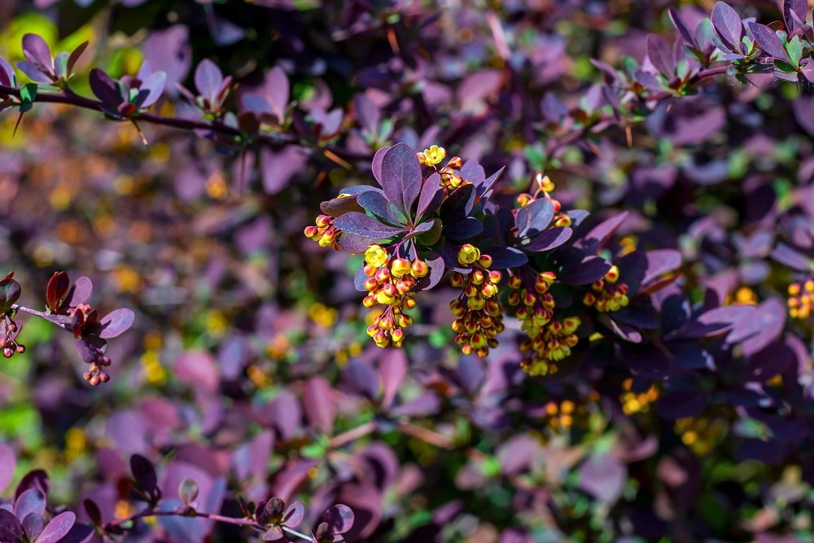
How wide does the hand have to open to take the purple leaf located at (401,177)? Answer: approx. 1.4 cm
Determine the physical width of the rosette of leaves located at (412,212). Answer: approx. 5.6 cm
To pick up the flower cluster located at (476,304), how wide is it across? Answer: approx. 1.8 cm
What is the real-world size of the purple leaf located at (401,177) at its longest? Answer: approx. 2.6 cm
